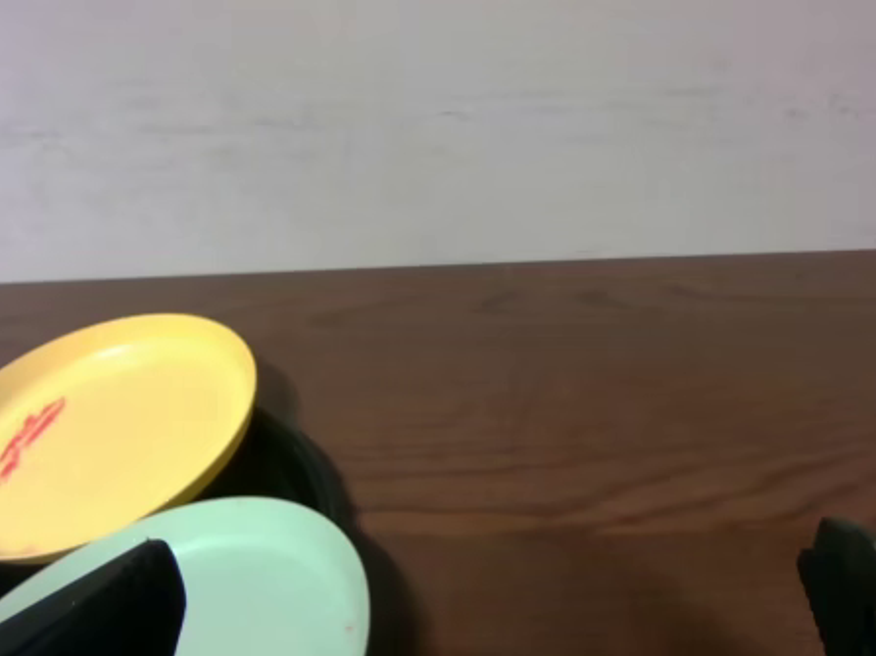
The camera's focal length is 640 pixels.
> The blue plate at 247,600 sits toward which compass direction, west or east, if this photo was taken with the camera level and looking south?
east
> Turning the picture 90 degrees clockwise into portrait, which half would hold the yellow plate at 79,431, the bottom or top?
top
